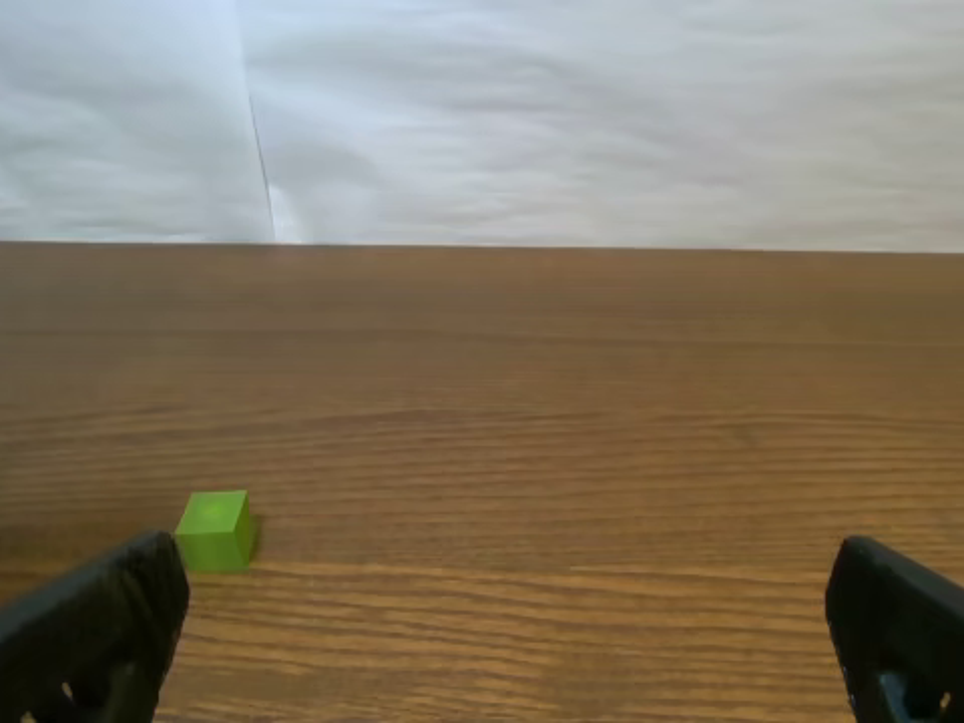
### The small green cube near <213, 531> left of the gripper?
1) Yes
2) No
1)

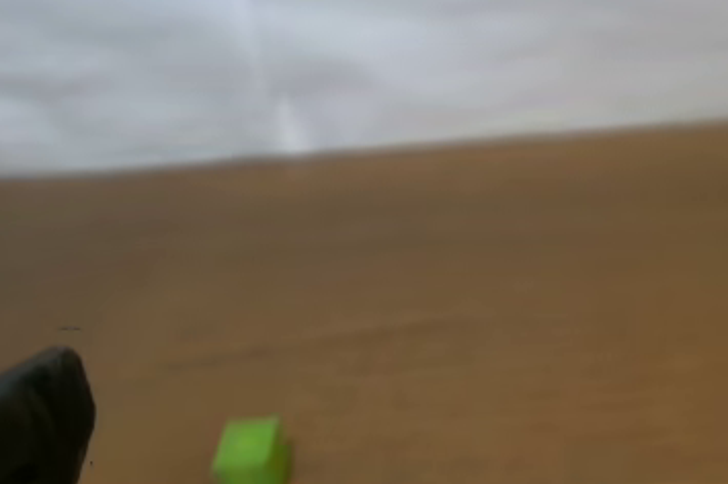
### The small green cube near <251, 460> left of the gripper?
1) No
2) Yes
2)

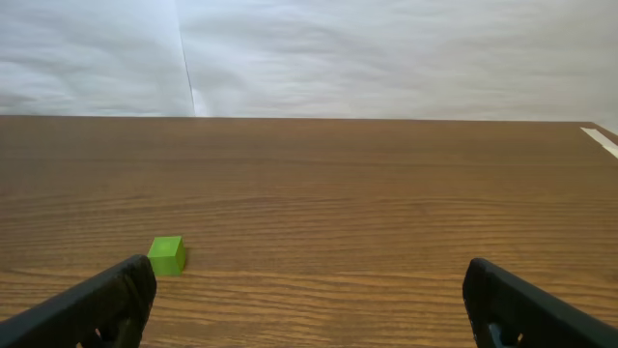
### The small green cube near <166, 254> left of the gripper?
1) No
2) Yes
2)

